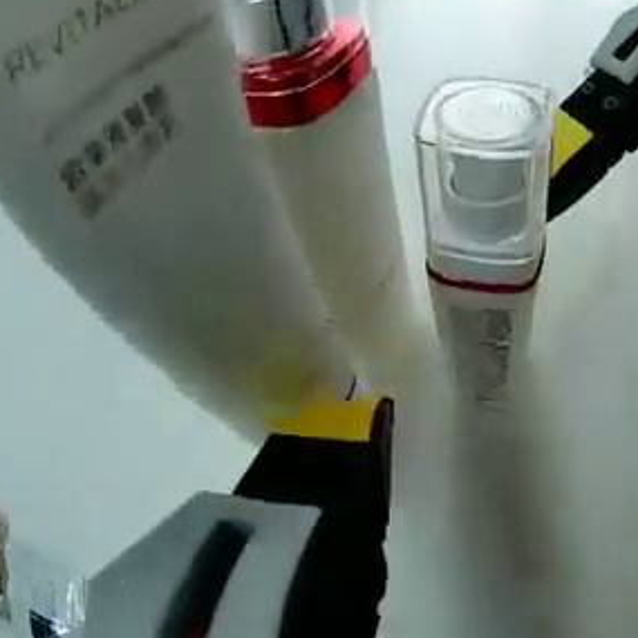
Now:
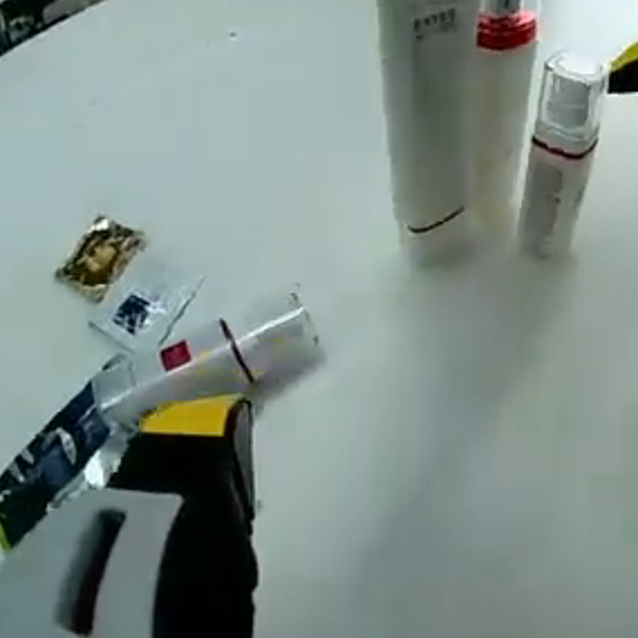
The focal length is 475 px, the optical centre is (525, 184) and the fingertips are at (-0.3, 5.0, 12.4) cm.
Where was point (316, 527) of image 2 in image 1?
out of view
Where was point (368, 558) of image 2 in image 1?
out of view
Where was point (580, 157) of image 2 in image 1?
[530, 286]
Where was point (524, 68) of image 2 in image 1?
[367, 130]
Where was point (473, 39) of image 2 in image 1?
[241, 117]
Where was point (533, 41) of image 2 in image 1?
[369, 74]
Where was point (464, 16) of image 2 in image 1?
[191, 90]
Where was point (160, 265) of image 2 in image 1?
[35, 559]
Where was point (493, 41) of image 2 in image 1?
[289, 108]
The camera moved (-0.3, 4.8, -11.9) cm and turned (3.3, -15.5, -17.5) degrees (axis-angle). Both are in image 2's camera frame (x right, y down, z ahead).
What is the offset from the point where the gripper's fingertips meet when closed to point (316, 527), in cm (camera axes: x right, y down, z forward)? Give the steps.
In image 1: out of view, so can't triangulate
Depth by eye: about 14.5 cm
Right of the camera: about -8.7 cm
Down from the camera: about 14.3 cm
Offset = (right, down, depth) - fingertips = (-8.7, 14.3, 14.5) - (-0.3, 5.0, 12.4) = (-8.4, 9.3, 2.1) cm
Between the fingers? no
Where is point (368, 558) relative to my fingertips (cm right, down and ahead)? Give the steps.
In image 1: out of view, so can't triangulate
Depth by eye: about 13.9 cm
Right of the camera: about -6.4 cm
Down from the camera: about 15.1 cm
Offset = (right, down, depth) - fingertips = (-6.4, 15.1, 13.9) - (-0.3, 5.0, 12.4) = (-6.1, 10.1, 1.5) cm
Between the fingers? no
